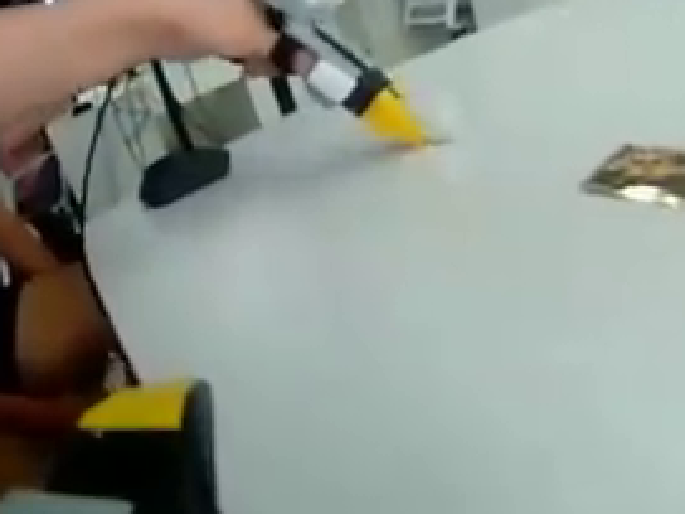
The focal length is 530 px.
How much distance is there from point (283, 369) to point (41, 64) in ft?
0.885

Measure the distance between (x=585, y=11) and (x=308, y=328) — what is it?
28.16 inches

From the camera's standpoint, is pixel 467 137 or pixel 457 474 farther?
pixel 467 137

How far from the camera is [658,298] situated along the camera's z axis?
0.582 ft

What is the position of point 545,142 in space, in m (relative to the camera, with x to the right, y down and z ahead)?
(0.137, -0.077, 0.333)

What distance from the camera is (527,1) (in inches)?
95.72

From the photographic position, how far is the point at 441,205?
307mm

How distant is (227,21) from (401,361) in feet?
0.909

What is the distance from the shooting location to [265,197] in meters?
0.408

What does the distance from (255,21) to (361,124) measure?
169 mm

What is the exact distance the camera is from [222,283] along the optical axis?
31.1 cm

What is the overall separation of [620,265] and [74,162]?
180.1cm

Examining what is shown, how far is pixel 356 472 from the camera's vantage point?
16.8 centimetres

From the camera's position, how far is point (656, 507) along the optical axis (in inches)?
4.51

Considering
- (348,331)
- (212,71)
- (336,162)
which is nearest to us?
(348,331)

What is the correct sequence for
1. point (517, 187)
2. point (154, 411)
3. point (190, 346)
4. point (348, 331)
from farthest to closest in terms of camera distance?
1. point (517, 187)
2. point (190, 346)
3. point (348, 331)
4. point (154, 411)

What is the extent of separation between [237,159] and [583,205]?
0.361 meters

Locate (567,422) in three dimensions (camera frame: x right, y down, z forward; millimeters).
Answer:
(68, 55, 153)

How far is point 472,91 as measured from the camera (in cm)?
48.0

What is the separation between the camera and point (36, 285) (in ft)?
2.380

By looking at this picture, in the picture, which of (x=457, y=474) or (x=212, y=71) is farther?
(x=212, y=71)

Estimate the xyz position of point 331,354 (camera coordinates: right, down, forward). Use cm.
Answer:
(-0.6, 4.2, 22.6)

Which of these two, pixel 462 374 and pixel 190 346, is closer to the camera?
pixel 462 374
